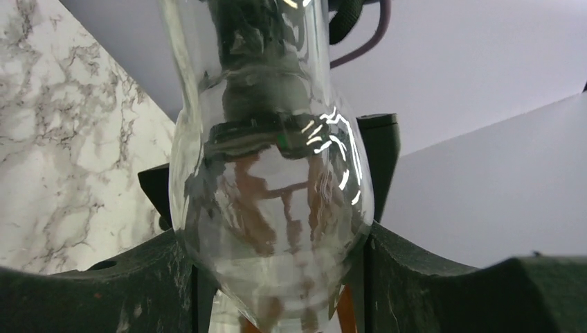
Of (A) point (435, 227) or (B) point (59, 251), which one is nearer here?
(B) point (59, 251)

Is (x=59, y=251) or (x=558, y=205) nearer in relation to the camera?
(x=59, y=251)

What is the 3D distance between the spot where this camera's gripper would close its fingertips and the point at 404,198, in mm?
698

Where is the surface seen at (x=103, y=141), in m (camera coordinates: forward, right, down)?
(0.392, -0.252, -0.035)

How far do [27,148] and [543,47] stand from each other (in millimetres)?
891

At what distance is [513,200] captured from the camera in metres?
0.69

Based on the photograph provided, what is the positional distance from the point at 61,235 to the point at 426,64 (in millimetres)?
661

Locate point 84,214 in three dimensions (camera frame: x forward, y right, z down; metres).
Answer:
(0.328, -0.233, 0.050)

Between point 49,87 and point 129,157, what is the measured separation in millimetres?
125

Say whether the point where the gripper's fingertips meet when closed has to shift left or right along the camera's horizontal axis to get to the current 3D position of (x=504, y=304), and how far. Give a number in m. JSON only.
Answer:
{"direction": "right", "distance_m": 0.031}

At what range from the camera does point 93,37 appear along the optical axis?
441mm

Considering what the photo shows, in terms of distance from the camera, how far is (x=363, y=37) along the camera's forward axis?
0.55 m

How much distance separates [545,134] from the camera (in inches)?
29.00

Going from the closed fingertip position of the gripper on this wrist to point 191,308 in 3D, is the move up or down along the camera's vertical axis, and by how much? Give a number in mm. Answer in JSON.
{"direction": "down", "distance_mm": 24}

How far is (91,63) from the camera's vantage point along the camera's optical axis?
420 millimetres

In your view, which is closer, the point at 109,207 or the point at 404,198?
the point at 109,207

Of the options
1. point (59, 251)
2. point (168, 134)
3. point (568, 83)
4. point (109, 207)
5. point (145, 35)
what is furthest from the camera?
point (568, 83)

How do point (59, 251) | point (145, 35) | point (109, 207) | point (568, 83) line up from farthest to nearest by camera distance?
point (568, 83) > point (145, 35) > point (109, 207) > point (59, 251)

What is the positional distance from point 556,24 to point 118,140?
826 mm

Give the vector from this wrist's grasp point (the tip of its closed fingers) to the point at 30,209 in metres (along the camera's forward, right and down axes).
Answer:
(0.129, -0.242, 0.019)

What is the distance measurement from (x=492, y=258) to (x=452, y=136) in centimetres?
32.7

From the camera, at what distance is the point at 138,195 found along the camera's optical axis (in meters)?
0.42

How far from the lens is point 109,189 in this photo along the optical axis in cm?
37.4

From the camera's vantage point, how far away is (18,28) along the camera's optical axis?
1.080 ft

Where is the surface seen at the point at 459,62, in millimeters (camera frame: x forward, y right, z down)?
(626, 347, -223)

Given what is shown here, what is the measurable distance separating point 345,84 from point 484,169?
0.43 meters

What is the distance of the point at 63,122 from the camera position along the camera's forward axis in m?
0.34
